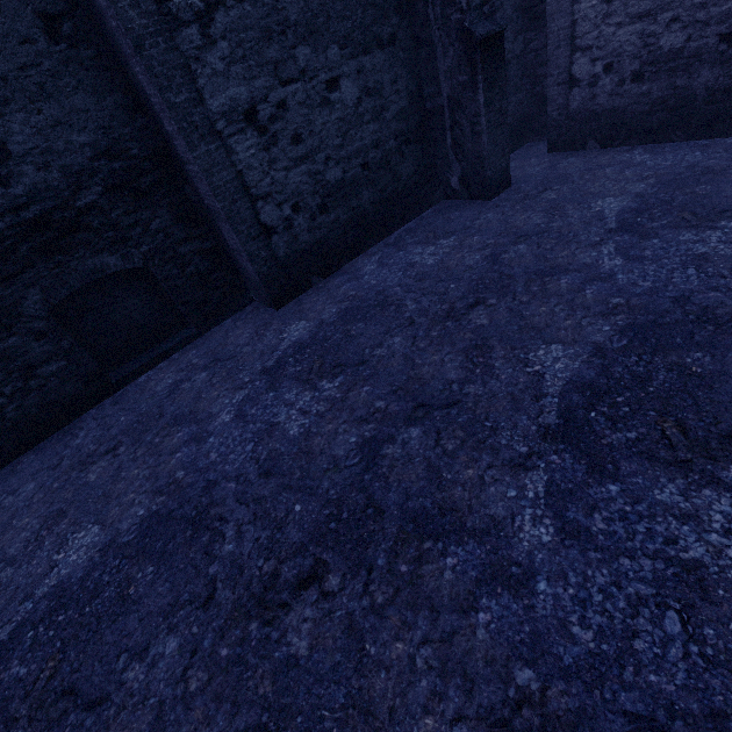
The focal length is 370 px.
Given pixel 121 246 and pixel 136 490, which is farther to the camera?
pixel 121 246

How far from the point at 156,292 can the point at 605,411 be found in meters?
6.10

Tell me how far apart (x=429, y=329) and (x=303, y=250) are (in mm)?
2740

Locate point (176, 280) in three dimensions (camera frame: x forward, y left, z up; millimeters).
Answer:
(5608, 2870, 1288)

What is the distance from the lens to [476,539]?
241cm

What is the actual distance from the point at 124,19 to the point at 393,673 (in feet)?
20.1

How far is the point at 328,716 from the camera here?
6.47 ft

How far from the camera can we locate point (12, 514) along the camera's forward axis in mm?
4124

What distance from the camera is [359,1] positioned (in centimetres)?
522

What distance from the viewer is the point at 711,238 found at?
3964 mm

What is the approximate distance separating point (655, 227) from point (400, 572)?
484cm

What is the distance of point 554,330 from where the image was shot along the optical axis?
365 cm

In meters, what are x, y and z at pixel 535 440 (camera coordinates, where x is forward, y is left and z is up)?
(2.82, -1.28, -0.57)

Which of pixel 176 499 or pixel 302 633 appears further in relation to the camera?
pixel 176 499

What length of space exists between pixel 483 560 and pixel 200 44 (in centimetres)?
589

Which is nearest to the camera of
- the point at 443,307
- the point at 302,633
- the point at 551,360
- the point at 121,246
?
the point at 302,633

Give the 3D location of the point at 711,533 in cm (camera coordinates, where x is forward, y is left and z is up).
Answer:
(206, -191, -93)

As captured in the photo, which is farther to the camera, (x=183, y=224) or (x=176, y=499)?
(x=183, y=224)

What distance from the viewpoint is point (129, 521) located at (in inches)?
137

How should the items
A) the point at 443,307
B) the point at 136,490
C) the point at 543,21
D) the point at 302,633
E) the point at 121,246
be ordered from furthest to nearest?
the point at 543,21 > the point at 121,246 > the point at 443,307 > the point at 136,490 > the point at 302,633

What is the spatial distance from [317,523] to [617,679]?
1930 mm

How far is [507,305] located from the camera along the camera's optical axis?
420cm

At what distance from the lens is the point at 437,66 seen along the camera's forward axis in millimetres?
5906
